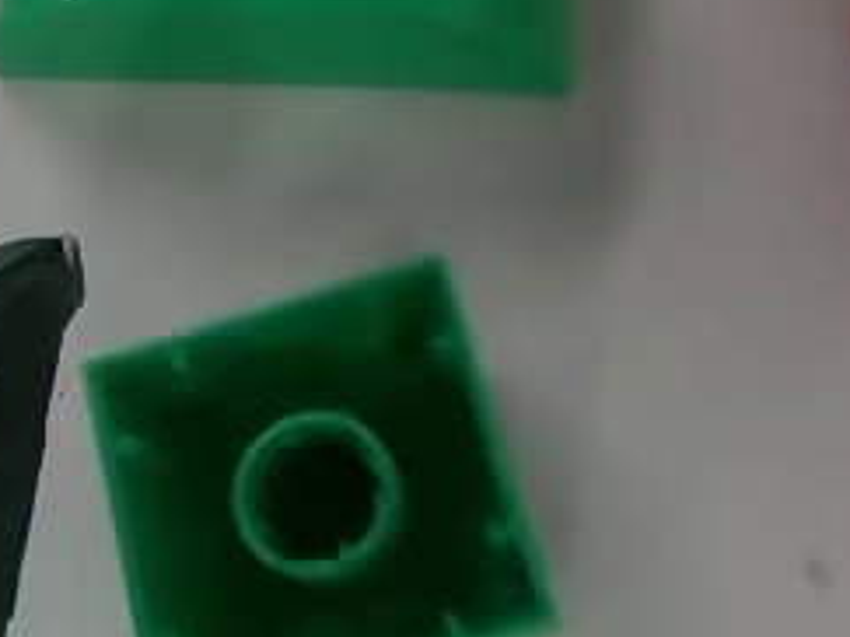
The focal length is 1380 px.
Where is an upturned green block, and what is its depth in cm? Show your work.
Location: (313, 502)
Opposite edges: (124, 559), (495, 445)
Size in the image = √((495 - 124)² + (559 - 445)²) = 388 px
Physical size ≈ 3.3 cm
Depth = focal length · physical size / size in the image = 1380 · 3.3 / 388 = 11.7 cm
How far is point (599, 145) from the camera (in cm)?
15.6
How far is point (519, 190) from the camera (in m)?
0.154
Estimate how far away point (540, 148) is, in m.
0.156
